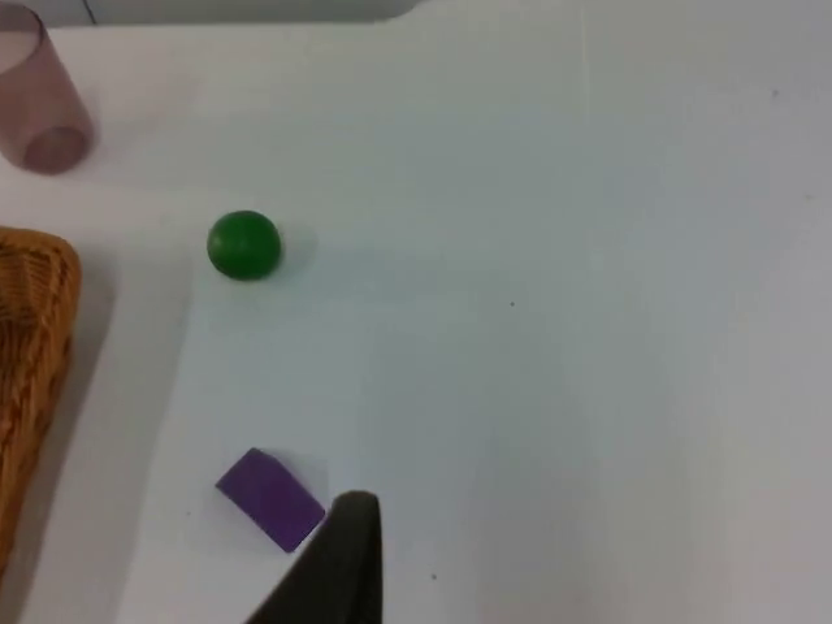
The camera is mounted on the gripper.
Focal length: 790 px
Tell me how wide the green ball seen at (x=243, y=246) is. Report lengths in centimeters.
4.5 centimeters.

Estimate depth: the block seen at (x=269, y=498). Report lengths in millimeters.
417 millimeters.

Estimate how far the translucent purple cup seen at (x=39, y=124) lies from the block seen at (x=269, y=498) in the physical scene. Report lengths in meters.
0.320 meters.

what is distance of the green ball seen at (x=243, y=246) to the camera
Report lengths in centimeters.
48.8 centimeters.

